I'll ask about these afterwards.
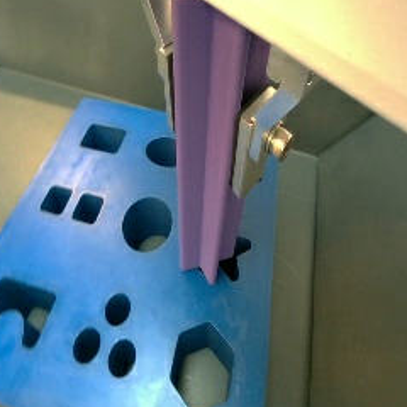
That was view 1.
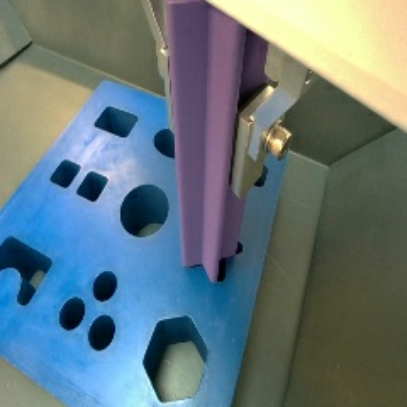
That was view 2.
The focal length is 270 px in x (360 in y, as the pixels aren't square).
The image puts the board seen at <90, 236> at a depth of 22.4 centimeters.
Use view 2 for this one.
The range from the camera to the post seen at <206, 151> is 13.8 centimeters.
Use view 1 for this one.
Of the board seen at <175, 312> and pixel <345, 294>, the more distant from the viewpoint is pixel <345, 294>.
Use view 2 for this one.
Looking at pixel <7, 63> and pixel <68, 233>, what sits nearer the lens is pixel <68, 233>.
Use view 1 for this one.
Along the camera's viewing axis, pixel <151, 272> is 20.9 centimeters out.
